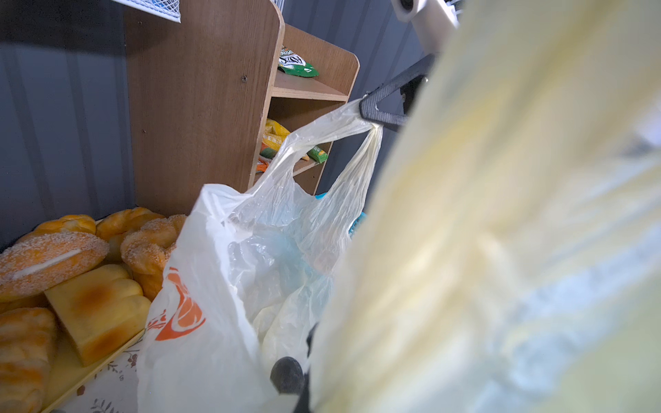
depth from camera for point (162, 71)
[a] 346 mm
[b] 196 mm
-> a
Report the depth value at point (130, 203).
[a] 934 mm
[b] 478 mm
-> b
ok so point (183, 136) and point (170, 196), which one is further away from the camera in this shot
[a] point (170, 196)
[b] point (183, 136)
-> a
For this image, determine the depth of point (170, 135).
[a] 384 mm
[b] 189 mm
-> a
